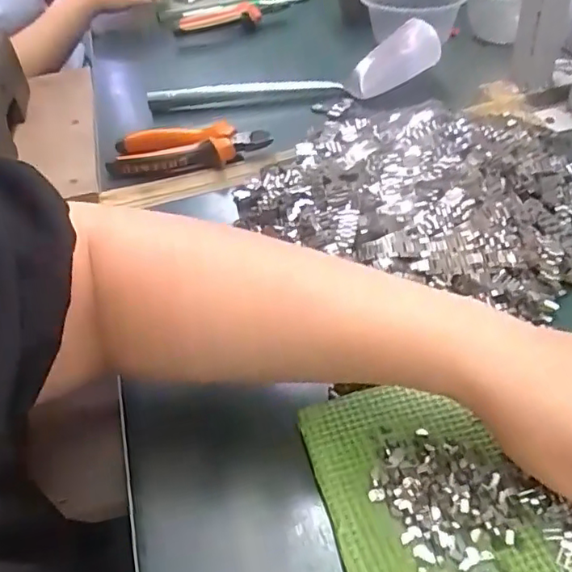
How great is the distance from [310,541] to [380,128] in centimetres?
34.7

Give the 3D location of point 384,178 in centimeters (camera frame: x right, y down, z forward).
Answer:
(7.3, -7.9, 41.6)

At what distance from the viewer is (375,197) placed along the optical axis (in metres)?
0.41

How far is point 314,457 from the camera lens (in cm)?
30.4

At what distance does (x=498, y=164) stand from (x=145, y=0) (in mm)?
666

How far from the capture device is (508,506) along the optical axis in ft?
0.90

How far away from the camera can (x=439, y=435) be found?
11.93 inches

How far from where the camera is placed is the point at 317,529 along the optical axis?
284 millimetres

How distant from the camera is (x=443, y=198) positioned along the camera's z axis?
0.40 m

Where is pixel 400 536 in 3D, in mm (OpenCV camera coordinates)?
(54, 119, 268)

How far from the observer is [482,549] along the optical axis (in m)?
0.26

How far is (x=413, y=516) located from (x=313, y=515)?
0.166 feet

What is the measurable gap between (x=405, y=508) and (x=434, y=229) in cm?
17.8

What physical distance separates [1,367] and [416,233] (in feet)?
0.84

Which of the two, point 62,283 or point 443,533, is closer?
point 62,283

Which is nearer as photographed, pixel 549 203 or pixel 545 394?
pixel 545 394

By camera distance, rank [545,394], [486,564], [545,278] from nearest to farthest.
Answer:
[545,394] < [486,564] < [545,278]

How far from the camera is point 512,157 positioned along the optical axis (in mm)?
442

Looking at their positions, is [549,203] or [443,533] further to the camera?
[549,203]

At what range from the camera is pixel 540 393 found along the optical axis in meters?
0.23

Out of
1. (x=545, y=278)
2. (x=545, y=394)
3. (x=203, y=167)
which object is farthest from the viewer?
(x=203, y=167)

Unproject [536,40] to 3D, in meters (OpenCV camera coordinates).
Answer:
(0.239, -0.233, 0.538)

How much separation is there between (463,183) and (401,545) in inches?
10.08
